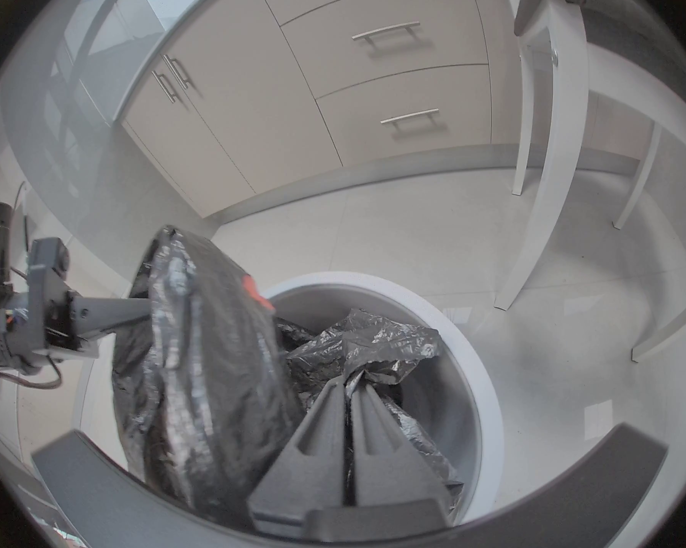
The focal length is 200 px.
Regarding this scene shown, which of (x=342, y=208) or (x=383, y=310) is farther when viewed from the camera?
(x=342, y=208)

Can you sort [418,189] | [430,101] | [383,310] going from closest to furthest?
1. [383,310]
2. [430,101]
3. [418,189]

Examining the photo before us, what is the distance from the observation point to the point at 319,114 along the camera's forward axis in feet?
1.49

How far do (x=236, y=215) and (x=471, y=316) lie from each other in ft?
3.44

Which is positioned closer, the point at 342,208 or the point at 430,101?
the point at 430,101

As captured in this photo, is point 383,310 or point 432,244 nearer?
point 383,310

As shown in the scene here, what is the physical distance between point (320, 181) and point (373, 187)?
19.9 cm

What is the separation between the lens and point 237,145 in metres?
0.55

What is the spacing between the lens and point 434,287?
1.224 ft

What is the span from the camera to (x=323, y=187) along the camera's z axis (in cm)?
72.1

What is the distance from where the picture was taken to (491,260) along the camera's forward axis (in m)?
0.36

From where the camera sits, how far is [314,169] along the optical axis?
608 mm

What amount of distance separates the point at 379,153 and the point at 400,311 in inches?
22.22

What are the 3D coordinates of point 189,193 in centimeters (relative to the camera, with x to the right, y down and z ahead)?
(-71.3, -37.5, 73.8)

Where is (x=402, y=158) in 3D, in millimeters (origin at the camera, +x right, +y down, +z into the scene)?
(190, -373, 568)

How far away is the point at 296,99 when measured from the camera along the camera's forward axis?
0.42m

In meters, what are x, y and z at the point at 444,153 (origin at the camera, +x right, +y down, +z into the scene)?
(0.315, -0.376, 0.518)

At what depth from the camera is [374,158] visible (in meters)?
0.55

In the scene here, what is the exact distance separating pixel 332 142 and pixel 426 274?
45.9 cm

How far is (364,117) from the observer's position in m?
0.45

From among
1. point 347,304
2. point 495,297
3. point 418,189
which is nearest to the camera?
point 347,304

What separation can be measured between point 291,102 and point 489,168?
25.60 inches

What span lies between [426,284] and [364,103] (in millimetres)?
479
